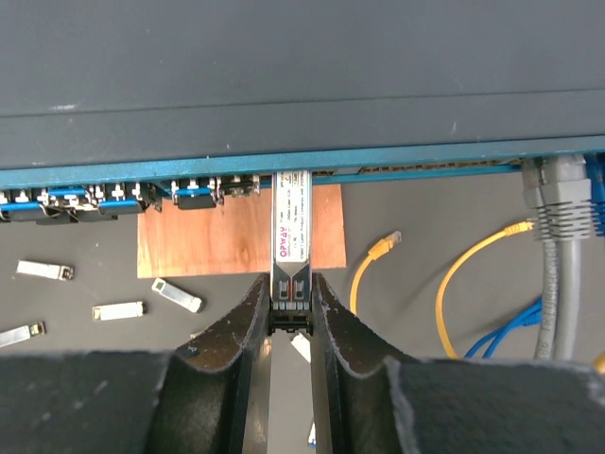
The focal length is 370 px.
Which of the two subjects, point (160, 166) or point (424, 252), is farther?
point (424, 252)

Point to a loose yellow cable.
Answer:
[469, 253]

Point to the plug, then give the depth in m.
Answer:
[291, 222], 0.121 m

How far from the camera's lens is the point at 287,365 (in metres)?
0.39

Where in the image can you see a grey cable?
(558, 218)

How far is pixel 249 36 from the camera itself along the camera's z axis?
0.12 metres

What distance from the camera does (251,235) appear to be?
39.9 cm

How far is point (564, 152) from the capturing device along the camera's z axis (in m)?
0.13

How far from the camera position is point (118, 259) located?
39.9cm

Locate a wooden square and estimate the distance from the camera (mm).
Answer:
(228, 237), 397 mm

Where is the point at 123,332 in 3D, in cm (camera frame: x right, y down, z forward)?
(-18.9, 10.8, 38.9)

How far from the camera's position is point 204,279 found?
0.40 meters

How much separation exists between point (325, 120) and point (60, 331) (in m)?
0.40

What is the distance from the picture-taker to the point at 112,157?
0.361ft

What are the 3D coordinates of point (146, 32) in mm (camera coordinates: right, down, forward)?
(-48, -61, 113)

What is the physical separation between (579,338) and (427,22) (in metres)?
0.44

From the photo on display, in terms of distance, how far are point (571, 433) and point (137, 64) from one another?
12.9cm

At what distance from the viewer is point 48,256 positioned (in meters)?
0.40

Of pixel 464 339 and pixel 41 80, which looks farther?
pixel 464 339

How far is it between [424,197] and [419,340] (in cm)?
16.0

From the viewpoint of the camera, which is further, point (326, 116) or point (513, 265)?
point (513, 265)
